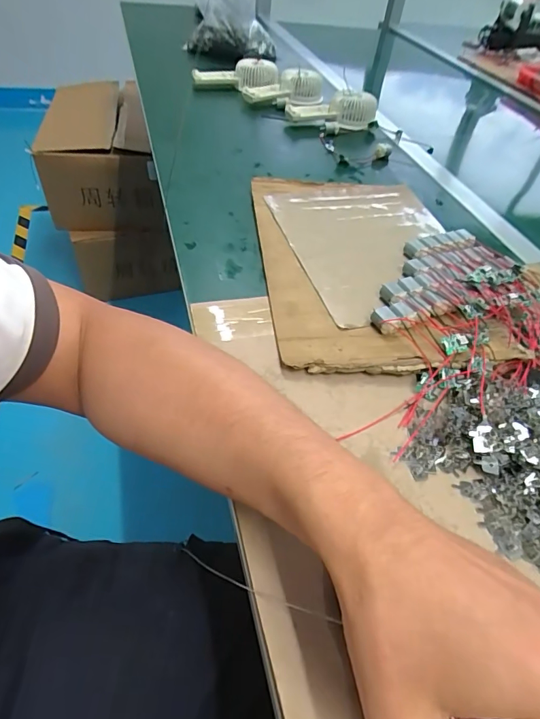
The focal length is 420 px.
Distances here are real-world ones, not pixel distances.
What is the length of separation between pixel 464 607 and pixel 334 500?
64mm

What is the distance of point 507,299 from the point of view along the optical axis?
0.405 meters

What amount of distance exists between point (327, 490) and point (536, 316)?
0.319 meters

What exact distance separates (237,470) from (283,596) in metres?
0.080

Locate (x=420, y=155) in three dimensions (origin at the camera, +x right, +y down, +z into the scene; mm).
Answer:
(257, -348, 723)

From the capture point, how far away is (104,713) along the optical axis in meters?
0.287

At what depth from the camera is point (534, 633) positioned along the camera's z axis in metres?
0.158

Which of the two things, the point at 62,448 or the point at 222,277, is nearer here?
the point at 222,277

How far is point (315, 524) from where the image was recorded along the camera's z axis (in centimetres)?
19.8

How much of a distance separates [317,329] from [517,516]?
0.206 meters

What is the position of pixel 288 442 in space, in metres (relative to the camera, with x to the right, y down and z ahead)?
(0.010, 0.044, 0.223)

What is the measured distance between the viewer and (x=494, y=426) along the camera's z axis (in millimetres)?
314

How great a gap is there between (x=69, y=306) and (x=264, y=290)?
0.192 meters

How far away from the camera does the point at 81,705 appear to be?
0.288m

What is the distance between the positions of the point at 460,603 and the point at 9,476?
3.865ft

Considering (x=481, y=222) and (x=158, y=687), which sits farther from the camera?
(x=481, y=222)

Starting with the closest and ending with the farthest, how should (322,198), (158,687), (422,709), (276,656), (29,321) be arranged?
1. (422,709)
2. (276,656)
3. (29,321)
4. (158,687)
5. (322,198)

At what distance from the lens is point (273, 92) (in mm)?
783

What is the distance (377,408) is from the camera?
13.33 inches

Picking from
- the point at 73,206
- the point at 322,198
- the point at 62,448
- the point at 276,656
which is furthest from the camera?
the point at 73,206

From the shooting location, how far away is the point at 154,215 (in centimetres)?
127.8

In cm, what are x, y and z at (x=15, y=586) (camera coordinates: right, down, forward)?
(-20.9, 18.7, 34.9)

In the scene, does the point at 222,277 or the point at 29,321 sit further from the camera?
the point at 222,277
